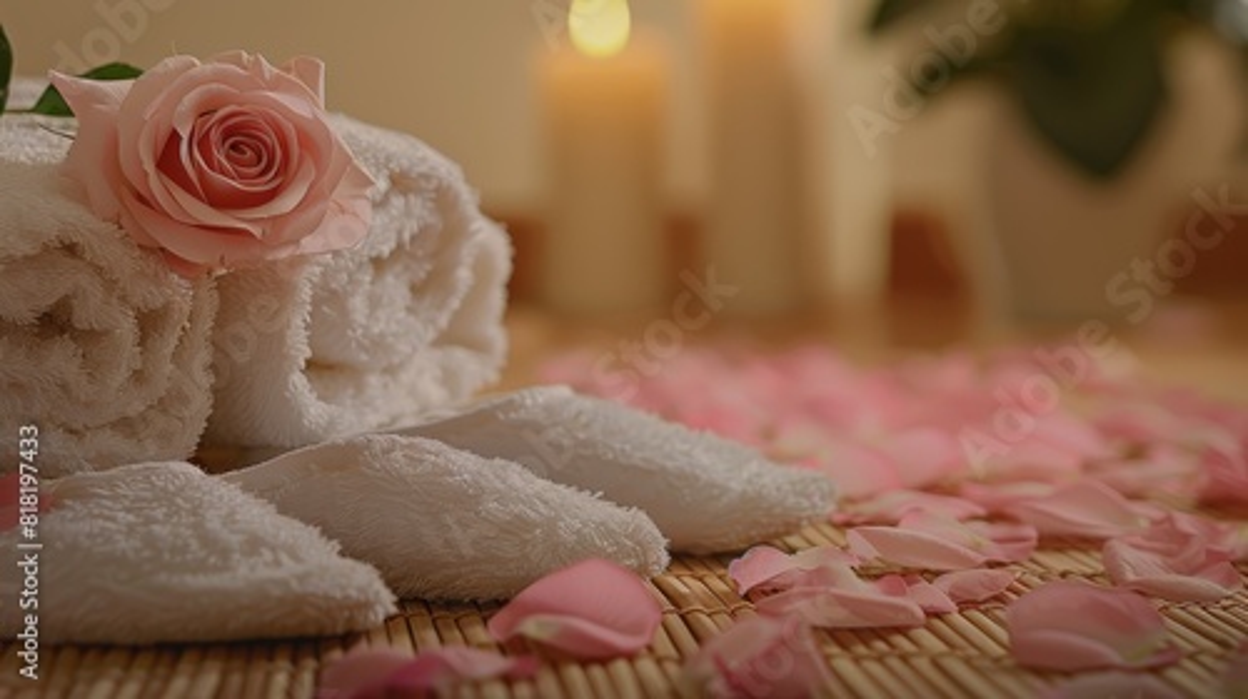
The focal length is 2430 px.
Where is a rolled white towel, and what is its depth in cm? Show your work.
Pixel: (368, 313)
Edge pixels: (210, 443), (475, 208)
Apparent size = sqrt((475 - 210)^2 + (443 - 208)^2) = 354 px
Actual size ≈ 10.7 cm
Depth = focal length * actual size / apparent size = 2430 * 10.7 / 354 = 73.4 cm
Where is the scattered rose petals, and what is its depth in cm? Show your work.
Pixel: (942, 542)
Edge pixels: (847, 540), (1034, 542)
Apparent size = sqrt((1034 - 847)^2 + (542 - 540)^2) = 187 px
Actual size ≈ 5.4 cm
Depth = focal length * actual size / apparent size = 2430 * 5.4 / 187 = 70.2 cm
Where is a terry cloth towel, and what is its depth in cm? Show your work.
Pixel: (448, 515)
Edge pixels: (228, 475), (667, 560)
Apparent size = sqrt((667 - 228)^2 + (560 - 475)^2) = 447 px
Actual size ≈ 12.0 cm
Depth = focal length * actual size / apparent size = 2430 * 12.0 / 447 = 65.2 cm
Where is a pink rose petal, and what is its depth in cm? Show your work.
Pixel: (842, 607)
Edge pixels: (757, 602), (922, 612)
Apparent size = sqrt((922 - 757)^2 + (612 - 602)^2) = 165 px
Actual size ≈ 4.3 cm
Depth = focal length * actual size / apparent size = 2430 * 4.3 / 165 = 63.3 cm
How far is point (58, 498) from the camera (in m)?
0.631
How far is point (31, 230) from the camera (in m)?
0.635
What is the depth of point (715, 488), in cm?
71.2
